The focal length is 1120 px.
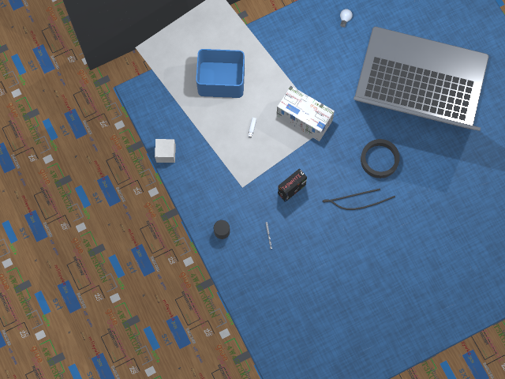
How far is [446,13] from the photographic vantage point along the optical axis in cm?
295.7

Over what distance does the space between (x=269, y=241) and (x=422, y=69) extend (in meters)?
0.60

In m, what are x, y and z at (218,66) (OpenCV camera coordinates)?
(-0.087, -0.319, 2.914)

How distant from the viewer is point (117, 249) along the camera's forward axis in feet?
11.33

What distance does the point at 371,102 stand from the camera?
105.90 inches

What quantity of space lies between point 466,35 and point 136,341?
1.32 meters

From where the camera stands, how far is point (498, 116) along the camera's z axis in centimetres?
287.7

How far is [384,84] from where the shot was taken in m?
2.89

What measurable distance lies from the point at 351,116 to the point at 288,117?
0.561 ft

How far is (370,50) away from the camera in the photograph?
114.77 inches

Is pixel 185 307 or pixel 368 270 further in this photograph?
pixel 185 307

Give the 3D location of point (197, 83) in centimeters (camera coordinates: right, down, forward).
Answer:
(-13.8, -26.6, 281.6)

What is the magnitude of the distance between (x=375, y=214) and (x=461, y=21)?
57.6cm

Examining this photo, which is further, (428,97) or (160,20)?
(160,20)

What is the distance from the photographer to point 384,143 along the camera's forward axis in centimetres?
283.3

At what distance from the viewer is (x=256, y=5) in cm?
367.5

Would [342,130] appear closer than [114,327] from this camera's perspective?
Yes
